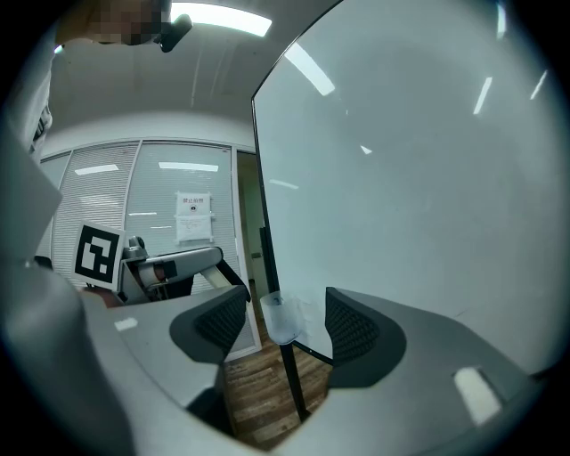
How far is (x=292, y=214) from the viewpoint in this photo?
0.921ft

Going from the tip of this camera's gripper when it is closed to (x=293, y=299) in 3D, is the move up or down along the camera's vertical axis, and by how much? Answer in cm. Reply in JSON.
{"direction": "down", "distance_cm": 10.5}

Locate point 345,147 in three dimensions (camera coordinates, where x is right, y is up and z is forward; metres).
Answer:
(0.092, 0.120, 0.179)

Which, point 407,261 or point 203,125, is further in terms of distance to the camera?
point 203,125

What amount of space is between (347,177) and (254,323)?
4.981 feet

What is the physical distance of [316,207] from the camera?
23.1 cm

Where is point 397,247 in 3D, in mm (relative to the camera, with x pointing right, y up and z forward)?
(136, -26, 134)

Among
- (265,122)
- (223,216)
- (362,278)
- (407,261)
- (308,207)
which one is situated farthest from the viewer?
(223,216)

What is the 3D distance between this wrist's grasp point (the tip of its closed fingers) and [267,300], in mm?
199

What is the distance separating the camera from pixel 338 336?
2.66 inches

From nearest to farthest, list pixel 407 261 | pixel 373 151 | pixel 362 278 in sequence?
pixel 407 261, pixel 373 151, pixel 362 278

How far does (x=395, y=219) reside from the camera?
135 mm

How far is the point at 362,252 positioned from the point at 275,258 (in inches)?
8.50

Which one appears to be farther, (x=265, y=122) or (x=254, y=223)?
(x=254, y=223)

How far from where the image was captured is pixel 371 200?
157mm

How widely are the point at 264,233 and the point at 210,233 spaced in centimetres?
103.6

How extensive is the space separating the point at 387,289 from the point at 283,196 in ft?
0.850

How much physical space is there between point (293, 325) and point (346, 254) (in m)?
0.189

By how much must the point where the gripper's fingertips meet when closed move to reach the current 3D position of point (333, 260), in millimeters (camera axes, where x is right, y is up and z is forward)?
(86, -3, 101)

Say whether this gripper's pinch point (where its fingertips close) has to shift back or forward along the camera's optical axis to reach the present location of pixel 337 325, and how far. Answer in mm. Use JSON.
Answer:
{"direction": "back", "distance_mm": 36}

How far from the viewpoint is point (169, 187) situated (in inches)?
40.46

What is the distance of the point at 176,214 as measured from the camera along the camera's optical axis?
103.1 cm

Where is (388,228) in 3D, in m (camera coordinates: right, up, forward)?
(0.128, -0.003, 0.142)

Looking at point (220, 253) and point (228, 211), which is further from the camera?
point (228, 211)

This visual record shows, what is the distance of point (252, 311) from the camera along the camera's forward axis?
120.4 cm

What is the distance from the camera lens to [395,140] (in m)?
0.122

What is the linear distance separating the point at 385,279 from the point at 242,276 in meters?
1.296
